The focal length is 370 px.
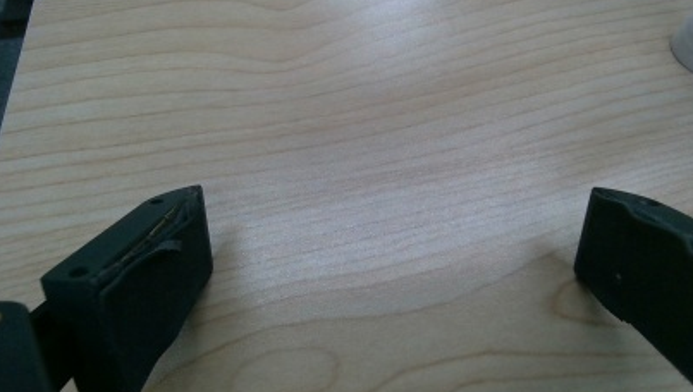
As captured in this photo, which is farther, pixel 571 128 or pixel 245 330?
pixel 571 128

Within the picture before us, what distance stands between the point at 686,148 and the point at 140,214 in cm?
14.7

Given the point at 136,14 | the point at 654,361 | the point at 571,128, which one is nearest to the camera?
the point at 654,361

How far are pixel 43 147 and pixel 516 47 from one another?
0.509 feet

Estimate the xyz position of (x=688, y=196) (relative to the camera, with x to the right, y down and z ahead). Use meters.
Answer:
(0.096, 0.000, 0.102)

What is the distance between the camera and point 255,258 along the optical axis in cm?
9.9

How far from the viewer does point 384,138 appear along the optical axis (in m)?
0.11

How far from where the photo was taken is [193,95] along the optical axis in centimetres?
12.1

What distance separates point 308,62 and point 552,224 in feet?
0.29

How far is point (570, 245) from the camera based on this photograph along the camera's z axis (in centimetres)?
9.8

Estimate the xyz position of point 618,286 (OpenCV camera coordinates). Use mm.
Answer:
(54, 18, 73)

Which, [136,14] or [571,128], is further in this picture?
[136,14]

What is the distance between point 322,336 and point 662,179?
0.10 metres

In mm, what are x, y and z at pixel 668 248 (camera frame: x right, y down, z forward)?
(55, 9, 62)

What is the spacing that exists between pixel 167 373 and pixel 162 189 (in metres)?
0.05

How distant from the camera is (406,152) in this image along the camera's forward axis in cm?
11.0

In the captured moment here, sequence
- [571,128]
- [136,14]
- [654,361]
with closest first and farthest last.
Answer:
[654,361] < [571,128] < [136,14]

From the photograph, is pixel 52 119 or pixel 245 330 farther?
pixel 52 119

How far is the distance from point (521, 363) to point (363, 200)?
0.06 meters

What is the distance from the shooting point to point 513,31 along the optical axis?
12.8 centimetres

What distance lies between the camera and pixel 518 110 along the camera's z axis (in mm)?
115

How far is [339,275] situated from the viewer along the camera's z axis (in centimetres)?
9.6

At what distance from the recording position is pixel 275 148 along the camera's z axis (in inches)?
4.42
